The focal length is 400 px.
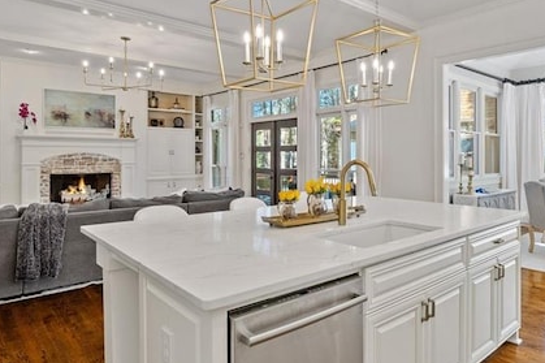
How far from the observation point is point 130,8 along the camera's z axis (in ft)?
14.0

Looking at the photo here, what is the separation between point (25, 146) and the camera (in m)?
6.89

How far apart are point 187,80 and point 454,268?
7.58m

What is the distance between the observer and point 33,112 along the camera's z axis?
705 centimetres

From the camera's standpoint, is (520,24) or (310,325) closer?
(310,325)

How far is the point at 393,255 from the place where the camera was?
5.72 ft

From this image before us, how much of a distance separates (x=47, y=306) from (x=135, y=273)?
2.20m

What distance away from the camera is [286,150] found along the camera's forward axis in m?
7.09

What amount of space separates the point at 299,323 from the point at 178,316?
41 centimetres

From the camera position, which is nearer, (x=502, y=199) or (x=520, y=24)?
(x=520, y=24)

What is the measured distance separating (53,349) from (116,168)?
17.5 ft

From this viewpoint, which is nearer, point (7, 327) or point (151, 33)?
point (7, 327)

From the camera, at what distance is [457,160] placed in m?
5.49

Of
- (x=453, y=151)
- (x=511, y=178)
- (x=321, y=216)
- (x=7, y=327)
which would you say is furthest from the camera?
(x=511, y=178)

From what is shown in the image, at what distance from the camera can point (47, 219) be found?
374 cm

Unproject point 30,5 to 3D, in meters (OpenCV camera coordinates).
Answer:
(-2.62, -1.92, 4.37)

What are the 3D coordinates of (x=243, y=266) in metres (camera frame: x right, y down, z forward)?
(-0.10, 0.31, 1.55)

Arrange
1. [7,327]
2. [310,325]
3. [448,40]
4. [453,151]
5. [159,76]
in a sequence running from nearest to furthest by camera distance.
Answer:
[310,325] → [7,327] → [448,40] → [453,151] → [159,76]

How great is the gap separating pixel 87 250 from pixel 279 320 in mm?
3228

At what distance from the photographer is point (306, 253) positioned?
173 cm

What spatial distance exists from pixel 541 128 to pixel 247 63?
6614 millimetres

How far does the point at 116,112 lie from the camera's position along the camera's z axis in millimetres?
7908

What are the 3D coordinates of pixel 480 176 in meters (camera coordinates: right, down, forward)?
(3.25, -0.09, 6.01)
